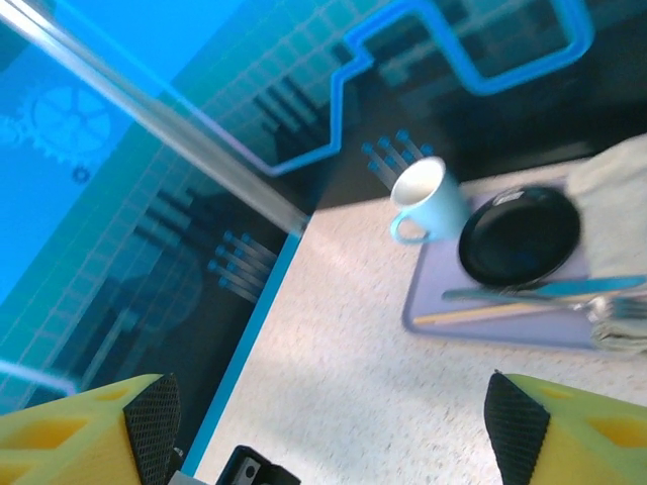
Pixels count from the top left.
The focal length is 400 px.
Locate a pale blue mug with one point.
(430, 199)
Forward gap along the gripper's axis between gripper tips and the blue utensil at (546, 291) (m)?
Something like 0.298 meters.
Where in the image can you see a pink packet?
There isn't a pink packet in this view.
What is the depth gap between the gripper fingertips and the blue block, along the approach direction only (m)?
I don't see the blue block anywhere in the frame.
